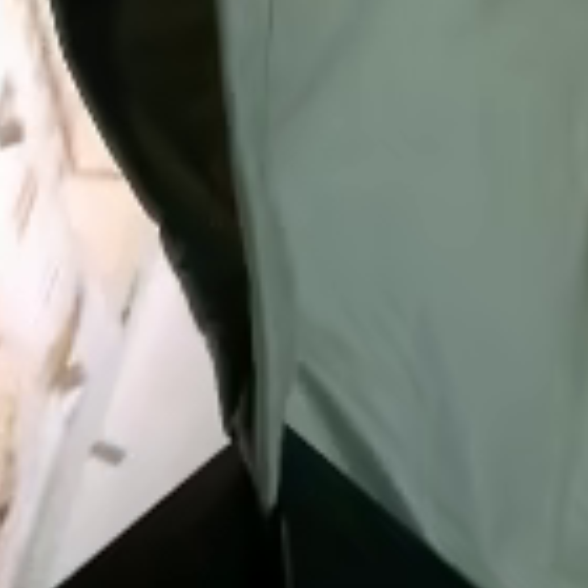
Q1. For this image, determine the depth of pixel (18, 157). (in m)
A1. around 0.208 metres

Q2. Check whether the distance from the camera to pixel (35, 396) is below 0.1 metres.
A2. no

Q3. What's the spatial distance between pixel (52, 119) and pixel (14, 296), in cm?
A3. around 3.9 centimetres

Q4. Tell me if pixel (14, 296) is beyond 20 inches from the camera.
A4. no

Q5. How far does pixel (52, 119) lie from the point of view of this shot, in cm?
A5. around 21.0 centimetres

